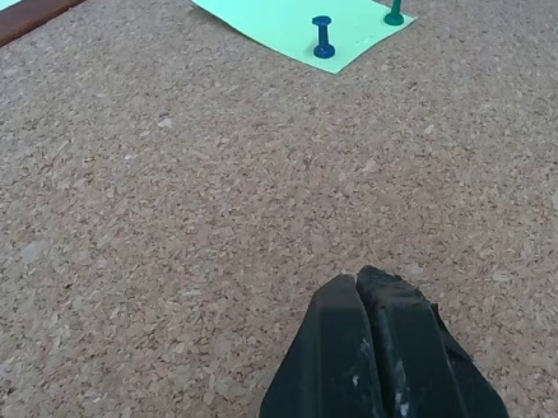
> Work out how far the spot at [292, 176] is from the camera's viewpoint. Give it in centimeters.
I'd estimate 13.4 centimeters.
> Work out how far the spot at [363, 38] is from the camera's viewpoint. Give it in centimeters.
I'd estimate 18.6 centimeters.
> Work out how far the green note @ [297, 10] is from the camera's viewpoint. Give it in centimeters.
I'd estimate 20.3 centimeters.
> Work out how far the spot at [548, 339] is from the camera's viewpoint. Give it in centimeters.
I'd estimate 9.8 centimeters.
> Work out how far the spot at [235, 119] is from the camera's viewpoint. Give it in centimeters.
I'd estimate 15.3 centimeters.
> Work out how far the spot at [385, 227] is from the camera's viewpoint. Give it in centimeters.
I'd estimate 12.1 centimeters.
